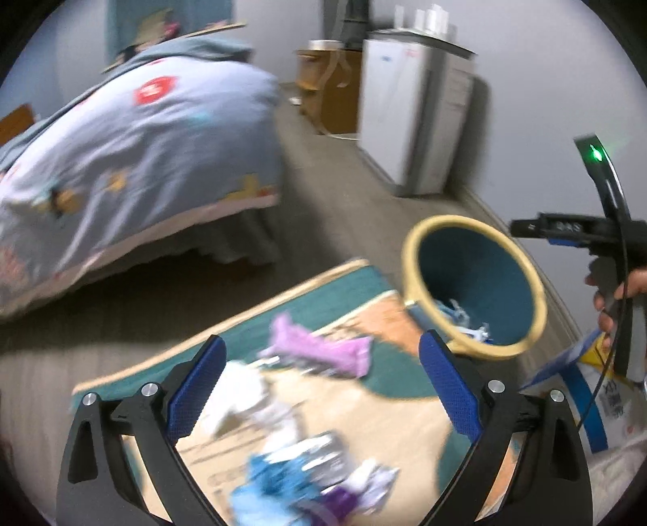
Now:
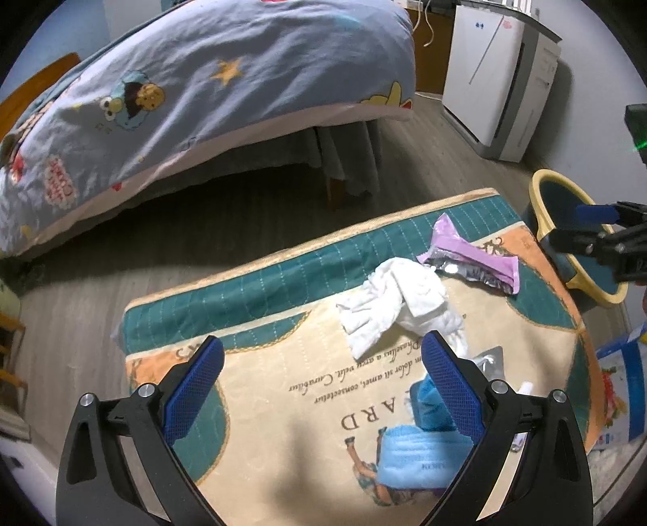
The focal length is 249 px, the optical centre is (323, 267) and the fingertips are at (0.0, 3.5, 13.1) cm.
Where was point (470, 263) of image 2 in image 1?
[303, 357]
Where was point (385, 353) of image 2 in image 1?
[234, 432]
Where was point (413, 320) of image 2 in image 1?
[239, 414]
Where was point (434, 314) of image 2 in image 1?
[254, 410]
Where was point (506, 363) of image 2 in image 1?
[346, 442]
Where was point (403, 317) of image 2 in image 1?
[232, 411]
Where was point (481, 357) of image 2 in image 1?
[313, 439]
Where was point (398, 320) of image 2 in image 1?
[231, 412]
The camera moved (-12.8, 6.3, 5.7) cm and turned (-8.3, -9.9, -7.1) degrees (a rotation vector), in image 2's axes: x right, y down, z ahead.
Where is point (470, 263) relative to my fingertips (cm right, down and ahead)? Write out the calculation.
Match in image 1: (303, 357)
Lens distortion: too large to triangulate
Depth by eye: about 21.2 cm
Right of the camera: about 14.2 cm
Down from the camera: about -0.4 cm
From the fingertips = (right, down, depth) - fingertips = (14.2, -0.4, 21.2) - (0.0, 3.5, 13.1) = (14.2, -3.9, 8.1) cm
Between the fingers? no
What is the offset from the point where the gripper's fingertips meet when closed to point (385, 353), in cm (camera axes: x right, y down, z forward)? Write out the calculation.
Match in image 1: (234, 432)
Lens distortion: too large to triangulate
Depth by eye: about 19.7 cm
Right of the camera: about 5.2 cm
Down from the camera: about 7.3 cm
From the fingertips = (right, down, depth) - fingertips = (5.2, 7.3, 19.7) - (0.0, 3.5, 13.1) = (5.2, 3.8, 6.6) cm
Between the fingers? no
